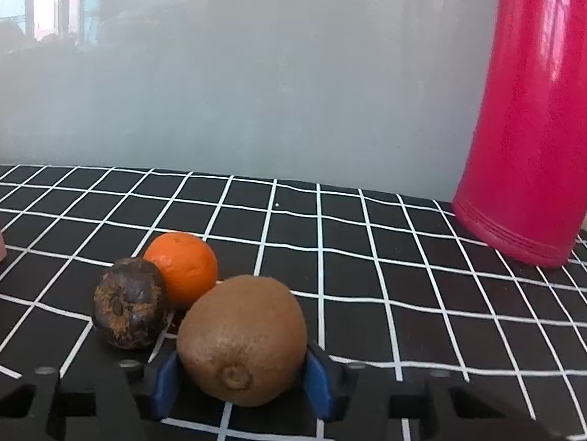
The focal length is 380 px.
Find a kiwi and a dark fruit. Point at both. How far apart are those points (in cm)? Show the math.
Kiwi: pixel (242, 340), depth ≈ 11.4 cm
Dark fruit: pixel (130, 301), depth ≈ 15.9 cm
Difference in the image plane ≈ 4.8 cm
Depth difference = 15.9 - 11.4 = 4.5 cm
Total distance = √(difference in the image plane² + depth difference²) = √(4.8² + 4.5²) = 6.6 cm
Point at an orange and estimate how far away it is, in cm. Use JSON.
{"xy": [185, 258], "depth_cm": 18.0}
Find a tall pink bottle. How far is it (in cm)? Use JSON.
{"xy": [551, 107], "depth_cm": 20.2}
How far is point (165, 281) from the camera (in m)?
0.166
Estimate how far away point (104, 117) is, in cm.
36.0
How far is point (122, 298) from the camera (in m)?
0.161
